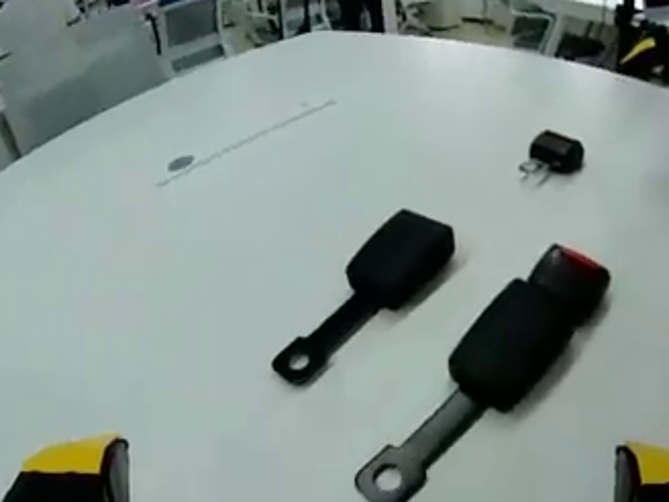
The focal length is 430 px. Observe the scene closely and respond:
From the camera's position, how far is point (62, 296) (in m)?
0.366

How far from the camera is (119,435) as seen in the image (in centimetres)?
24.3

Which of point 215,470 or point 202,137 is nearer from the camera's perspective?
point 215,470

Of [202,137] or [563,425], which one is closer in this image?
[563,425]

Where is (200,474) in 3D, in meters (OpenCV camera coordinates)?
(-0.079, 0.128, 0.218)

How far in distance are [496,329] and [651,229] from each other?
0.211 metres

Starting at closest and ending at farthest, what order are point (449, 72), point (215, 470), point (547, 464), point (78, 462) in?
1. point (78, 462)
2. point (547, 464)
3. point (215, 470)
4. point (449, 72)

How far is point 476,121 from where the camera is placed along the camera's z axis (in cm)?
51.0

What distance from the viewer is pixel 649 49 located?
11.60 inches

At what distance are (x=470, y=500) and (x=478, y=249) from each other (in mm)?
197

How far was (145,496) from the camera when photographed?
0.209m

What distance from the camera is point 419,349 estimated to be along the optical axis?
10.44 inches

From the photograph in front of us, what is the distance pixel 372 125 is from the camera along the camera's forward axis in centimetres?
53.8

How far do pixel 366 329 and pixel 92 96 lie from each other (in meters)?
1.071

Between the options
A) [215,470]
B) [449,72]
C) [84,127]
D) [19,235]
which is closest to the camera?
[215,470]

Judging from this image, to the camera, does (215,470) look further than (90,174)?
No

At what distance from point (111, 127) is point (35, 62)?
1.500 feet

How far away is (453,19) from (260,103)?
13.784ft

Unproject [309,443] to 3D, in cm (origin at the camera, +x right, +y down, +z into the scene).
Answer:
(-1.6, 10.9, 22.7)

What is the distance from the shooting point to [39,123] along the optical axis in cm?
90.4

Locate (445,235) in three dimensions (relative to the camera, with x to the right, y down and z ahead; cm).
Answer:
(7.9, -1.1, 30.2)

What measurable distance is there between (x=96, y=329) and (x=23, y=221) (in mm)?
339

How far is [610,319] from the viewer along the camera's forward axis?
0.250 metres
